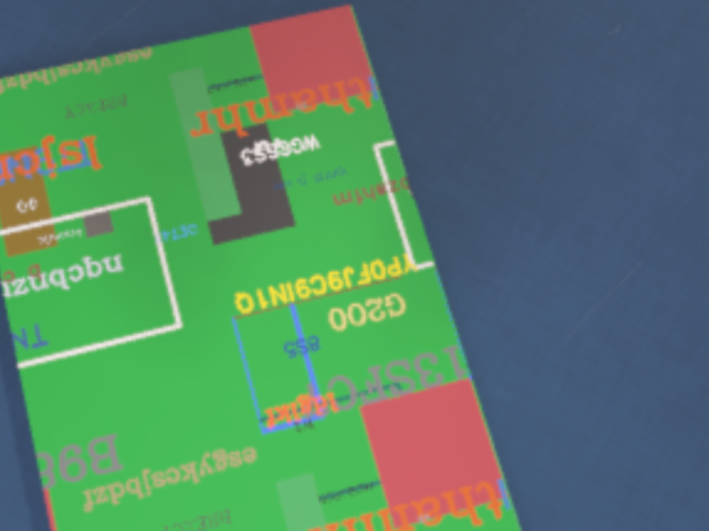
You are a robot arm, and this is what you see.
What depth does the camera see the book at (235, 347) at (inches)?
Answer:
~8.3 in.
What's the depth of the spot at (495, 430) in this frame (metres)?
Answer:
~0.225 m.
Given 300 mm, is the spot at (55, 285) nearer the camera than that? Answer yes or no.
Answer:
Yes.
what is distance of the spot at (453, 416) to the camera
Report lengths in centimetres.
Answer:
~21.4 cm.
